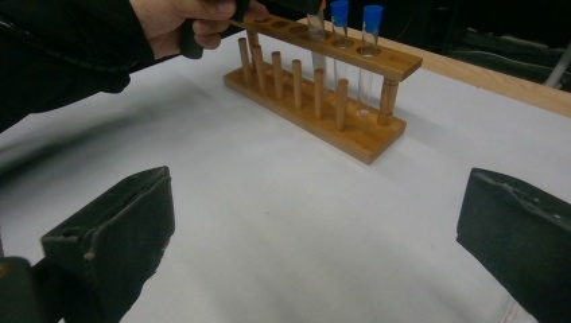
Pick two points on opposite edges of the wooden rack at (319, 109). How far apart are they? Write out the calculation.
Physical size ≈ 10.0 cm
Edges: (304, 128), (331, 35)
Apparent size = √((331 − 304)² + (128 − 35)²) = 97 px
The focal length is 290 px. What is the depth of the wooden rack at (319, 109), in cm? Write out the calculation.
Depth = focal length × physical size / apparent size = 290 × 10.0 / 97 = 29.9 cm
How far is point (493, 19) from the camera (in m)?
1.803
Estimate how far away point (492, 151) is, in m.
0.289
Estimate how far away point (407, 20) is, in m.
1.411
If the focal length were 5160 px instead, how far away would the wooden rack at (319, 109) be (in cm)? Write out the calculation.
Depth = focal length × physical size / apparent size = 5160 × 10.0 / 97 = 532.0 cm
